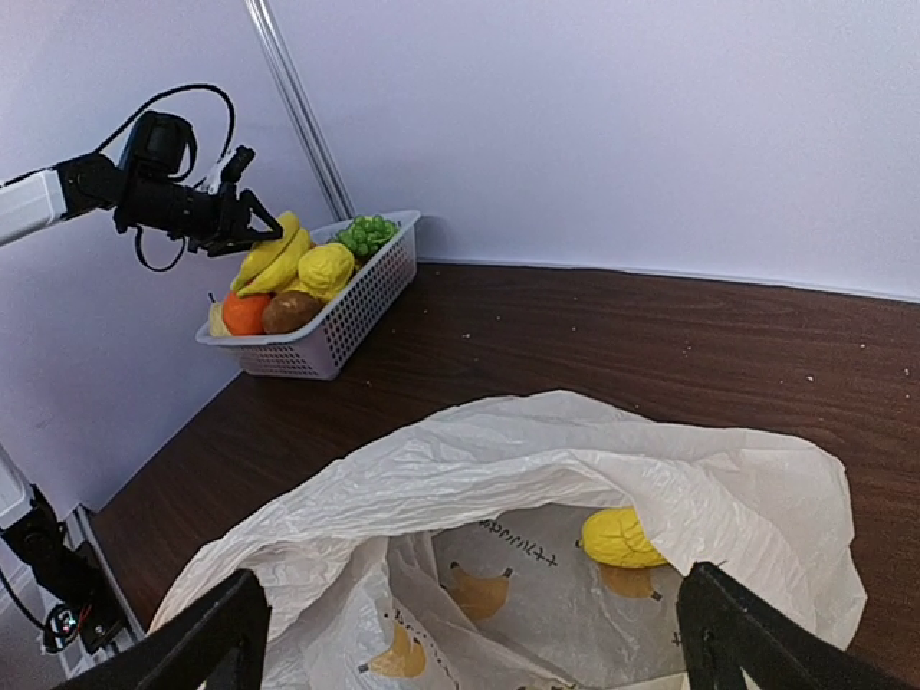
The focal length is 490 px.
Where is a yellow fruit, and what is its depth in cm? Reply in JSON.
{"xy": [327, 266], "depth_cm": 58.7}
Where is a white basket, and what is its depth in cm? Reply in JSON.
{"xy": [314, 351], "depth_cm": 59.5}
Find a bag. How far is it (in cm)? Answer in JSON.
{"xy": [423, 567], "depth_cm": 37.1}
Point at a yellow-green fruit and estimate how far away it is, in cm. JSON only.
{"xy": [614, 539], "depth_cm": 31.0}
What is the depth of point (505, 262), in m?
0.782
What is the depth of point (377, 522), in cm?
21.3
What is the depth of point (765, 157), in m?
0.464
